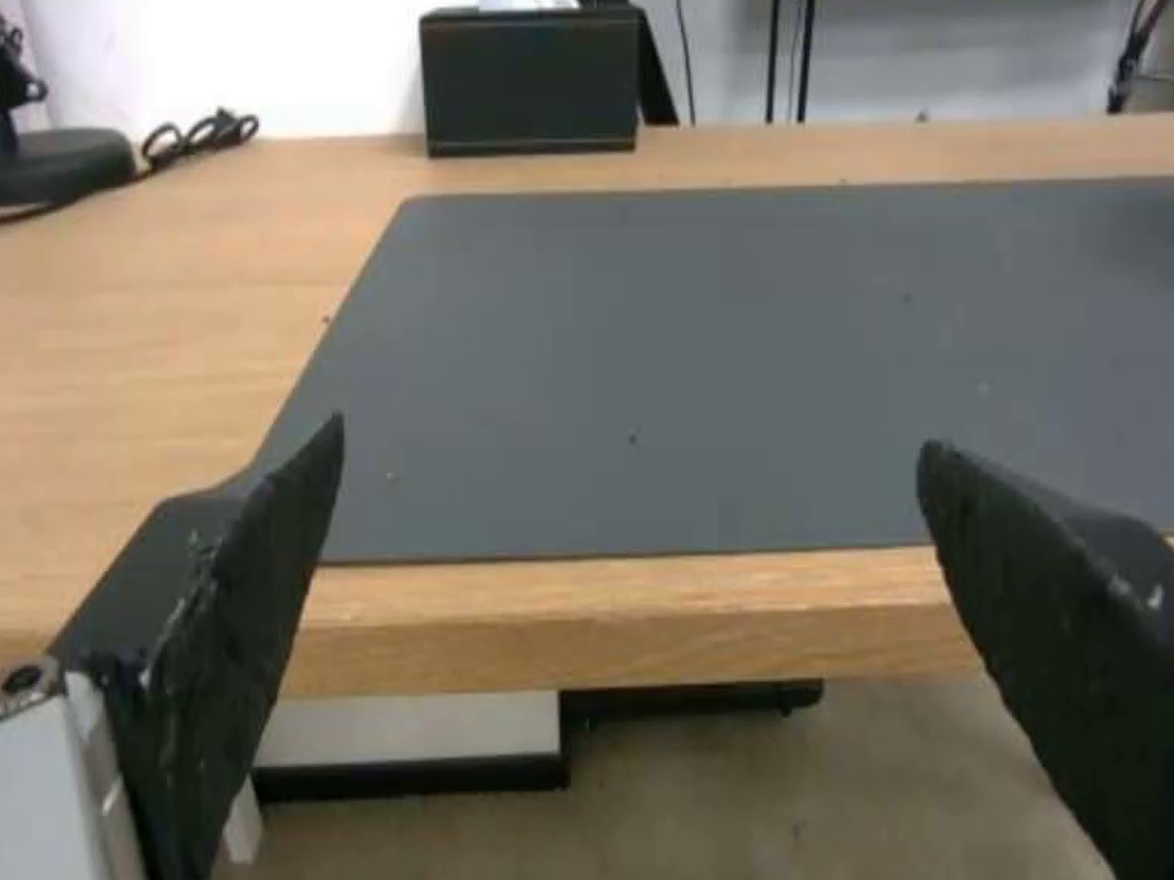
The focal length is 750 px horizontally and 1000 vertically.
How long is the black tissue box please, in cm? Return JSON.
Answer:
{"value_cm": 19.9}
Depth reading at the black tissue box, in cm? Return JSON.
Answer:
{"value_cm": 69.0}
